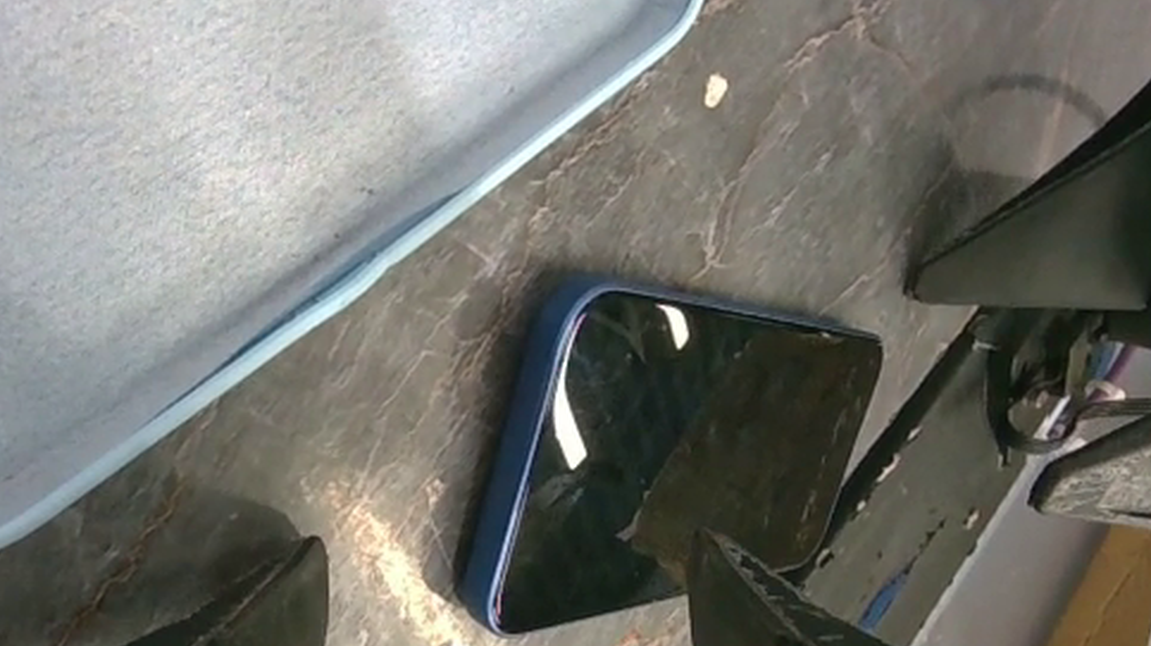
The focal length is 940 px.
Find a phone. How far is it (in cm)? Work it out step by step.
Position in the image: (673, 415)
Edges: (635, 603), (717, 301)
Size in the image = √((717 - 635)² + (603 - 301)²) = 313 px
True size ≈ 6.9 cm
Depth = focal length · true size / size in the image = 940 · 6.9 / 313 = 20.7 cm
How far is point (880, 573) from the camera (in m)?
0.342
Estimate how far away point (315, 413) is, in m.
0.144
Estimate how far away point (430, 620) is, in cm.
17.8
